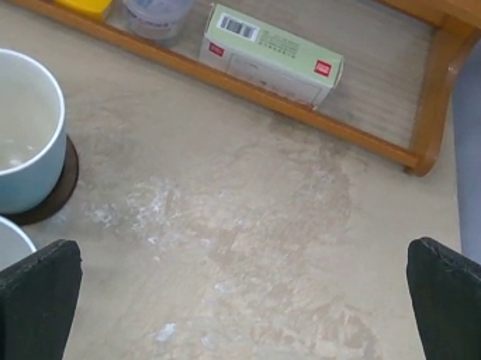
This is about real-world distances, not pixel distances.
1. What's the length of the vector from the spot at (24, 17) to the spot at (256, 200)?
My estimate is 247 millimetres.
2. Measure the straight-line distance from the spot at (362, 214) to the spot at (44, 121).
roughly 267 millimetres
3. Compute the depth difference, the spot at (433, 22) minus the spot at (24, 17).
The spot at (433, 22) sits 93 millimetres further back.
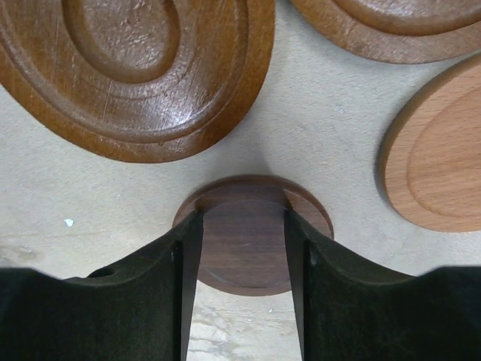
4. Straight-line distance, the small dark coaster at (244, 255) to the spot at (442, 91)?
Close to 123 millimetres.
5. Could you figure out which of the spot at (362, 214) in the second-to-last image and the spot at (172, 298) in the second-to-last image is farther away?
Probably the spot at (362, 214) in the second-to-last image.
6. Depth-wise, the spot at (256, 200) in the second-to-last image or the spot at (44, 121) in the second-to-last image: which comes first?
The spot at (44, 121) in the second-to-last image is closest.
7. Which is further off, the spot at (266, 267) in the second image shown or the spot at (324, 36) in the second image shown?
The spot at (266, 267) in the second image shown is further away.
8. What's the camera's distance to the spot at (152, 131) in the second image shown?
Maybe 124 millimetres.
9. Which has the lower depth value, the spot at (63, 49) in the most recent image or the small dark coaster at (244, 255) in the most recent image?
The spot at (63, 49) in the most recent image is in front.
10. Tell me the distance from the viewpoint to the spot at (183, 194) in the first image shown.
It's 442 millimetres away.
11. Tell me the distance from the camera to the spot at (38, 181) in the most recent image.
The spot at (38, 181) in the most recent image sits about 153 millimetres away.
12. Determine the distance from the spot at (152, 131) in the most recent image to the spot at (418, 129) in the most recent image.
~110 millimetres
